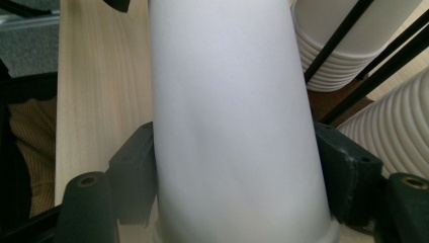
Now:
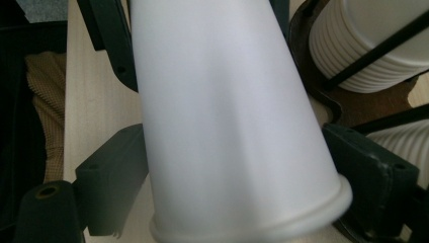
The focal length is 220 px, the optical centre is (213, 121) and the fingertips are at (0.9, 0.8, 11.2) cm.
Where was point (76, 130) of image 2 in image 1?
[68, 154]
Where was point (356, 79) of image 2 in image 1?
[317, 78]
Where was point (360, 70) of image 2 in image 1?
[318, 69]
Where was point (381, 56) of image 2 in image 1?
[331, 52]
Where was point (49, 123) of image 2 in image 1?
[34, 162]
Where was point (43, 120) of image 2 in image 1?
[27, 160]
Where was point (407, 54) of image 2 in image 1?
[350, 48]
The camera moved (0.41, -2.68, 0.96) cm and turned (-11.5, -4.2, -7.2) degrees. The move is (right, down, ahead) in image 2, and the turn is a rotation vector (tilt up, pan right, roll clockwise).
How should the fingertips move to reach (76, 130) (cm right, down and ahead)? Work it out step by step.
Match in image 1: (68, 154)
Lens distortion: small
Corrected for the turn = (68, 154) rotated by (11.5, 4.2, 7.2) degrees = (90, 93)
Disparity in y = 93 - 130 = -37 px
Pixels from centre = 93 - 121 = -28 px
Depth = (focal length * move down - pixels from centre * move ahead) / disparity = (220 * (-2.68) - (-28) * 0.96) / (-37) = (-589.6 - (-26.88)) / (-37) = -562.72 / (-37) = 15.2 cm
Right of the camera = (x - centre x) * depth / focal length = (76 - 213) * 15.2 / 220 = -9.5 cm
Down from the camera = (y - centre y) * depth / focal length = (130 - 121) * 15.2 / 220 = 0.6 cm
From the fingertips = (right, down, depth) - fingertips = (-9.5, 0.6, 15.2) - (0.9, 0.8, 11.2) = (-10.4, -0.2, 4.0) cm
Between the fingers? no
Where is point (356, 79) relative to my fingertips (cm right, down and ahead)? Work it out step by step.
Match in image 1: (317, 78)
Lens distortion: small
Corrected for the turn = (317, 78) rotated by (11.5, 4.2, 7.2) degrees = (352, 43)
Disparity in y = 43 - 79 = -36 px
Pixels from centre = 43 - 121 = -78 px
Depth = (focal length * move down - pixels from centre * move ahead) / disparity = (220 * (-2.68) - (-78) * 0.96) / (-36) = (-589.6 - (-74.88)) / (-36) = -514.72 / (-36) = 14.3 cm
Right of the camera = (x - centre x) * depth / focal length = (356 - 213) * 14.3 / 220 = 9.3 cm
Down from the camera = (y - centre y) * depth / focal length = (79 - 121) * 14.3 / 220 = -2.7 cm
From the fingertips = (right, down, depth) - fingertips = (9.3, -2.7, 14.3) - (0.9, 0.8, 11.2) = (8.4, -3.5, 3.1) cm
Between the fingers? no
